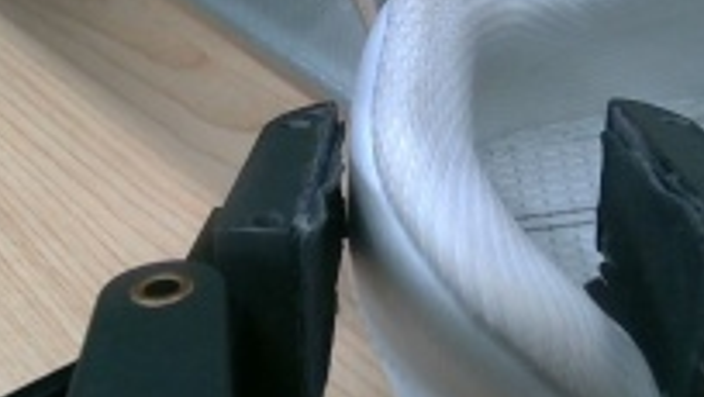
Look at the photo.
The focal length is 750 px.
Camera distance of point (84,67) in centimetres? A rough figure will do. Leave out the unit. 23
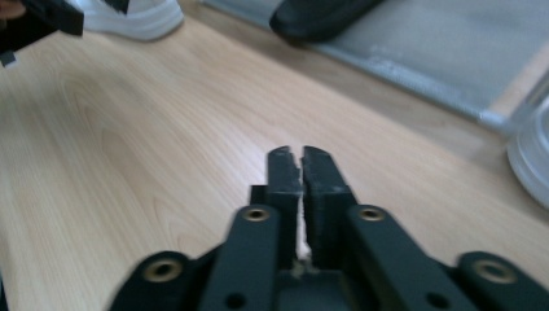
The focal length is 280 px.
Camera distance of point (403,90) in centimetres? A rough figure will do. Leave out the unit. 28
